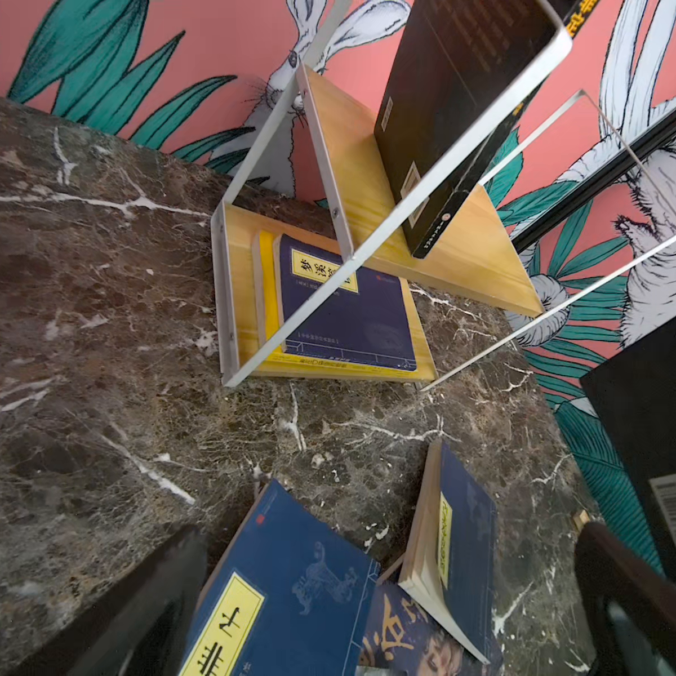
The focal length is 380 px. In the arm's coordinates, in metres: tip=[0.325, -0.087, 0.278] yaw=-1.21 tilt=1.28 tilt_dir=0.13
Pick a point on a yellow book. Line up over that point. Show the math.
Yellow book: at (267, 293)
Where the gripper would land: (134, 642)
Gap right in the picture ≈ 0.007 m
Gap up in the picture ≈ 0.260 m
Picture right, in the arm's axes = (cos(yaw), sin(yaw)) = (cos(-1.21), sin(-1.21)) = (0.353, -0.936)
Picture up, in the arm's axes = (-sin(yaw), cos(yaw)) = (0.936, 0.353)
Move = gap right × picture right + gap up × picture up = 0.007 × (0.353, -0.936) + 0.260 × (0.936, 0.353) = (0.246, 0.085) m
Target = tip + move = (0.325, -0.087) + (0.246, 0.085) = (0.571, -0.002) m
Length of the move = √(0.246² + 0.085²) = 0.260 m
Lined up before the move (within 0.02 m)? 0.260 ≥ 0.02, so no
